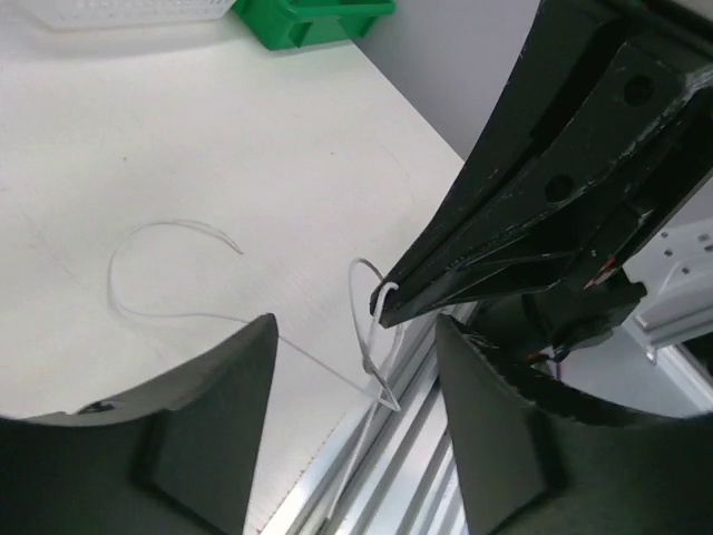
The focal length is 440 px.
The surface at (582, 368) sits 541 mm from the camera.
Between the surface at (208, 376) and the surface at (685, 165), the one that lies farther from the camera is the surface at (685, 165).
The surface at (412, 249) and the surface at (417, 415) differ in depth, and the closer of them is the surface at (412, 249).
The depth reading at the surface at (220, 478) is 91 mm.
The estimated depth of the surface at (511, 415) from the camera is 75 mm.
